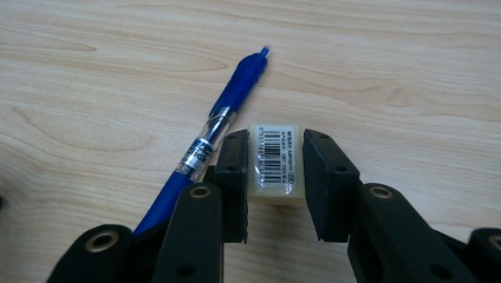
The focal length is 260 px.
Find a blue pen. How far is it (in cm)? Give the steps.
Position in the image: (194, 163)
Edge pixels: (196, 138), (214, 149)
Apparent size = √((214 − 196)² + (149 − 138)²) = 21 px
Real size ≈ 1.1 cm
Depth = focal length × real size ÷ apparent size = 260 × 1.1 ÷ 21 = 13.6 cm
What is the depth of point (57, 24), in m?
0.20
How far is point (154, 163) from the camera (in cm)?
13.7
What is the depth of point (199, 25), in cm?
18.7
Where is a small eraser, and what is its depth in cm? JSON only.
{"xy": [275, 175], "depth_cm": 9.4}
